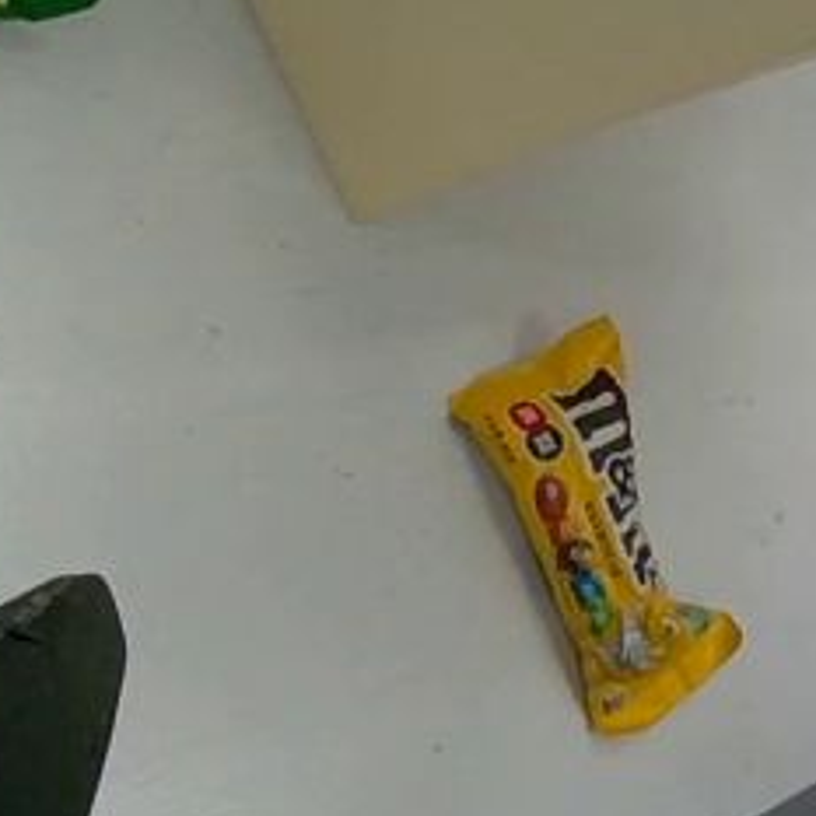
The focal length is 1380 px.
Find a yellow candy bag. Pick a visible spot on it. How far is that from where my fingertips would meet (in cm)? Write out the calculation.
Where the fingertips would meet: at (487, 613), depth ≈ 14.9 cm
Yellow candy bag: at (551, 425), depth ≈ 43.3 cm
Ahead = object depth - fingertip depth = 43.3 - 14.9 = 28.4 cm
Right of the fingertips ≈ 1.0 cm
Down from the fingertips ≈ -2.7 cm
Straight-line distance = sqrt(ahead^2 + right^2 + down^2) = sqrt(28.4^2 + 1.0^2 + (-2.7)^2) = 28.5 cm
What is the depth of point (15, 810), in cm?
12.3
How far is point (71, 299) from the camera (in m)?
0.347
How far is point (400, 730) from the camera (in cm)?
40.2
